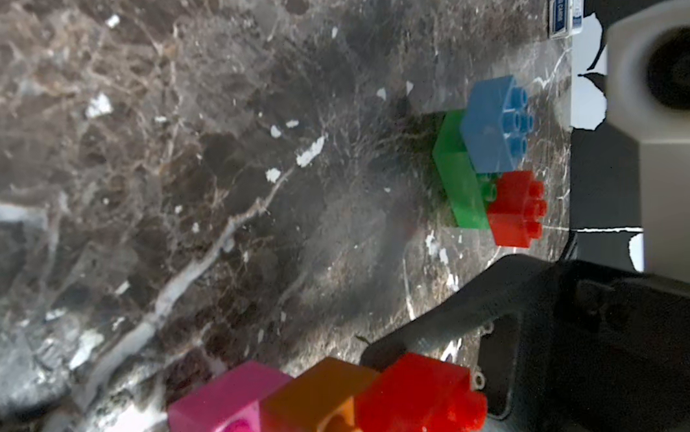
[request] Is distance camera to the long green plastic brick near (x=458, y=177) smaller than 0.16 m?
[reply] No.
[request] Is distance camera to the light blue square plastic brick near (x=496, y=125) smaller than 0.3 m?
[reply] Yes.
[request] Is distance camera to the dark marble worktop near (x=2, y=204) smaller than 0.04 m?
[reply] No.
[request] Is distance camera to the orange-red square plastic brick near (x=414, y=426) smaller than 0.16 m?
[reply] Yes.
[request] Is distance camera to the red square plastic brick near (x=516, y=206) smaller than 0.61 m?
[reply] Yes.
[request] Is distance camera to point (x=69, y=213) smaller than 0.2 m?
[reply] Yes.
